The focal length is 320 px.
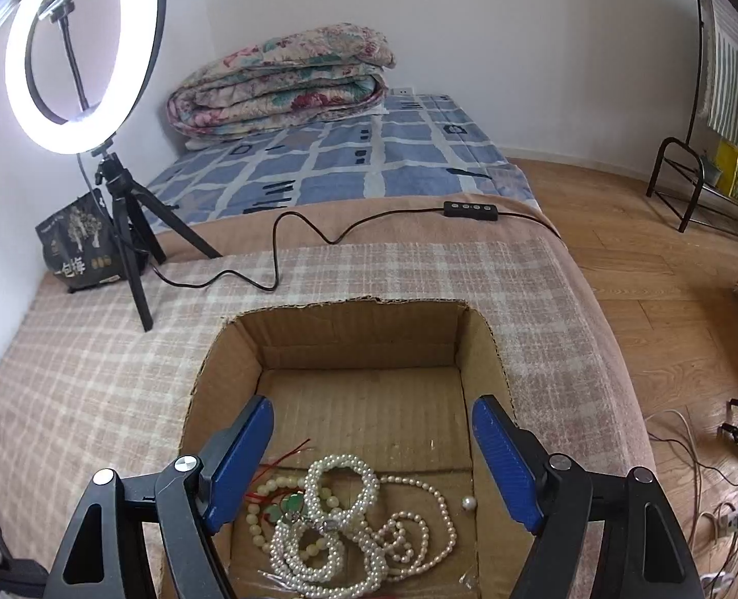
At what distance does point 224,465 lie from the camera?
71mm

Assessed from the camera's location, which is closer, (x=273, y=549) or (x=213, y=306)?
(x=273, y=549)

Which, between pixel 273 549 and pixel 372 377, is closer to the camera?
pixel 273 549

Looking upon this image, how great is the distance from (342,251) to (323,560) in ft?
0.94

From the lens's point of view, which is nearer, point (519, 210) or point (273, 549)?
point (273, 549)

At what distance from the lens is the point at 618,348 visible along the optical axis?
23.4 cm

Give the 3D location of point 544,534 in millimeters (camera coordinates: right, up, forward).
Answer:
(37, -49, 45)

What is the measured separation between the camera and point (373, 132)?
27.89 inches

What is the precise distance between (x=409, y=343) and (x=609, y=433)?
0.16 meters

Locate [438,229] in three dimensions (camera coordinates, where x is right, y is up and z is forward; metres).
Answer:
(0.079, 0.081, 0.351)

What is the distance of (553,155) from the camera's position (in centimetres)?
128.0

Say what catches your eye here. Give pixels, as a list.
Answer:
- ring light [85, 62]
- black bag [80, 247]

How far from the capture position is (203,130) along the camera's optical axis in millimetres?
833

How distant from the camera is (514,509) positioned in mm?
66

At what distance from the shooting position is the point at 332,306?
197 mm

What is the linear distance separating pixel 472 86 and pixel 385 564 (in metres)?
1.54

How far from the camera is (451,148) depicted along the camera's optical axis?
0.61m

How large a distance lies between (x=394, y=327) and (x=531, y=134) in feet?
5.00
